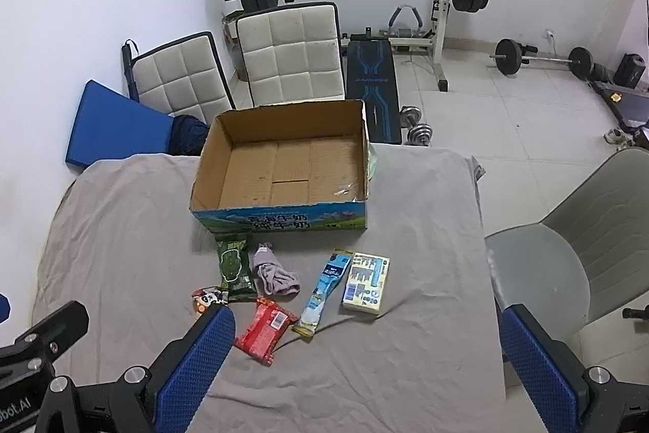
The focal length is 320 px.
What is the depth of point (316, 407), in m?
0.43
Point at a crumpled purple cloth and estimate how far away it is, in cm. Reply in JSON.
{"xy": [274, 278], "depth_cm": 52.1}
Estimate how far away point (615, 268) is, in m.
0.72
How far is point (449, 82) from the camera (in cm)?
200.9
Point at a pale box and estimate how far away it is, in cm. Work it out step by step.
Location: (365, 283)
Opposite edges: (359, 311), (371, 255)
Apparent size = √((371 - 359)² + (311 - 255)²) = 57 px
Real size ≈ 9.6 cm
Distance = focal length · real size / apparent size = 320 · 9.6 / 57 = 53.9 cm
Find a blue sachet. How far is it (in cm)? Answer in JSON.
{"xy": [324, 292], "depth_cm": 52.9}
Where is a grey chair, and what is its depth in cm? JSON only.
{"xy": [591, 247], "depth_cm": 82.0}
